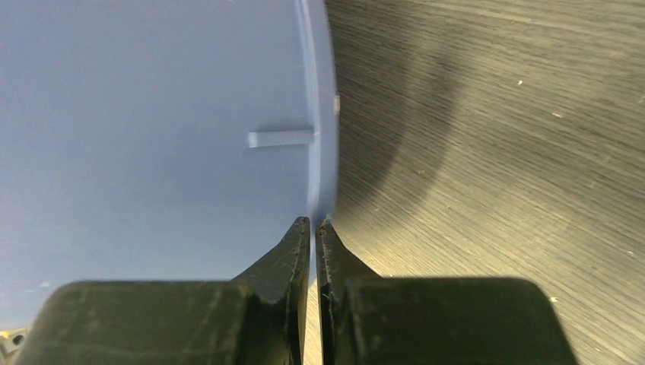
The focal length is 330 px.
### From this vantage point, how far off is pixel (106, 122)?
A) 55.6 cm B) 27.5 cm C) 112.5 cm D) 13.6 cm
D

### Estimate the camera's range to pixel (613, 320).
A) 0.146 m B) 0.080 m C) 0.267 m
A

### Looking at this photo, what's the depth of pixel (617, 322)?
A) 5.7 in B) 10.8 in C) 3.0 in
A

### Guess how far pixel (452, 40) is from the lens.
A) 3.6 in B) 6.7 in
B

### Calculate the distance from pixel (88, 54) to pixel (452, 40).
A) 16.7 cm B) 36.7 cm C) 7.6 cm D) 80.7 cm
A

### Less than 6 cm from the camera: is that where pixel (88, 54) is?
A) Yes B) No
B

